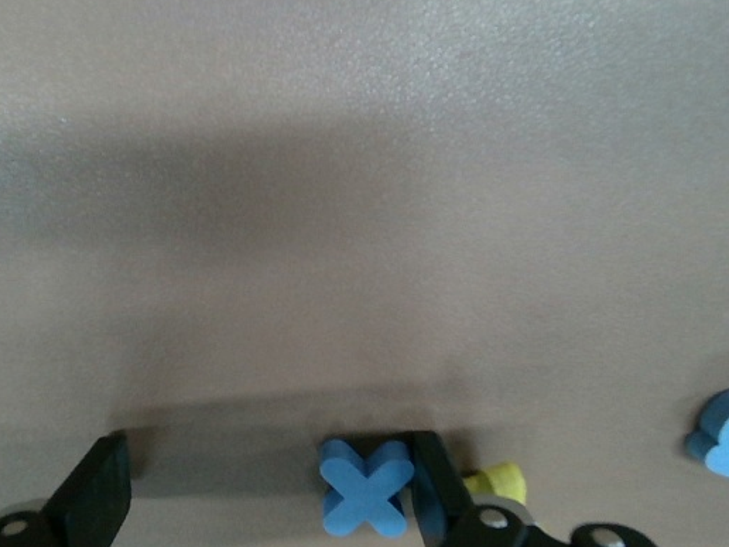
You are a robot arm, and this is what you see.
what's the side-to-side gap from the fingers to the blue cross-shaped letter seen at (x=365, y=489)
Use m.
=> right 0.026 m
